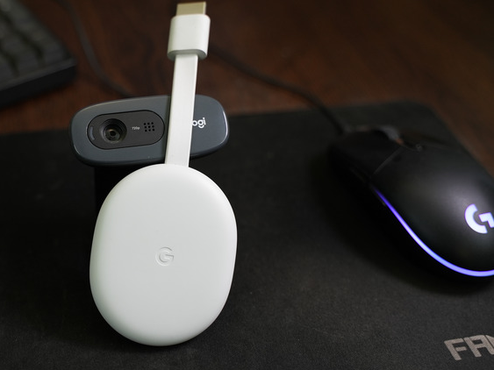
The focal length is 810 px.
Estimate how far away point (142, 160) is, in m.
0.352
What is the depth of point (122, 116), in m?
0.356
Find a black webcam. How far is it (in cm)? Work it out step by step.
Location: (139, 135)
Endpoints: (73, 147), (225, 117)
Apparent size = √((225 − 73)² + (147 − 117)²) = 155 px
Actual size ≈ 6.8 cm
Distance from the camera = focal length × actual size ÷ apparent size = 810 × 6.8 ÷ 155 = 35.5 cm
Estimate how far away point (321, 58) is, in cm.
50.6
